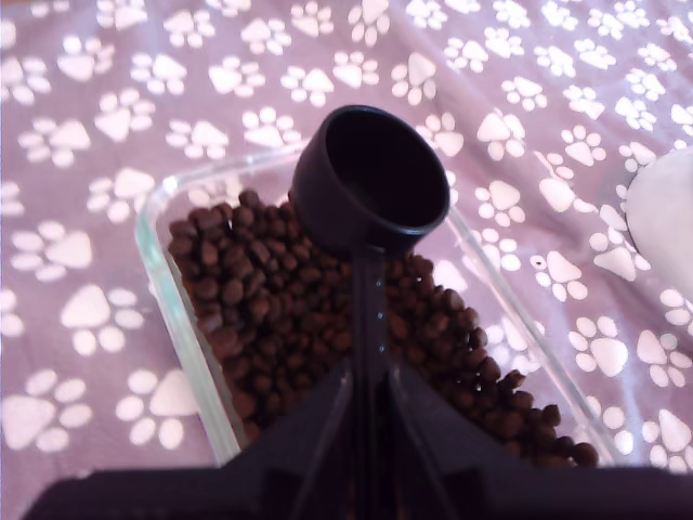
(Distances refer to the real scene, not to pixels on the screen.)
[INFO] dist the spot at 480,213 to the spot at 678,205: 110 millimeters
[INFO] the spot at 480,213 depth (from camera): 284 millimeters
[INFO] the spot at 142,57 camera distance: 289 millimeters
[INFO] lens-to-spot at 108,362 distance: 206 millimeters
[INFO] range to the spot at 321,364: 203 millimeters
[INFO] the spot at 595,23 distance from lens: 404 millimeters
